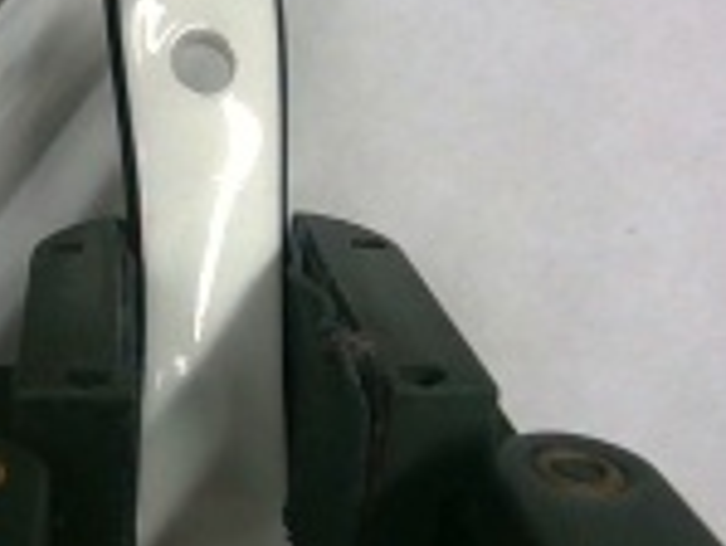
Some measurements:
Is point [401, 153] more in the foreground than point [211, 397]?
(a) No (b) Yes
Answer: a
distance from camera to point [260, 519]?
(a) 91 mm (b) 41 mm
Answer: a
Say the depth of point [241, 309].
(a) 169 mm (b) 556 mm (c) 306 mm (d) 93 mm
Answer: d
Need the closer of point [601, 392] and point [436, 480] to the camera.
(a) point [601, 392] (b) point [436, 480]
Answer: b
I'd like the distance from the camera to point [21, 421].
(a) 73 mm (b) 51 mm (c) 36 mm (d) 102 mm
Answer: a
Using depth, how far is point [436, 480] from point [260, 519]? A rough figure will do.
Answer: 19 mm.
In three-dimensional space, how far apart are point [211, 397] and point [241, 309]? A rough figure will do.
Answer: 8 mm.
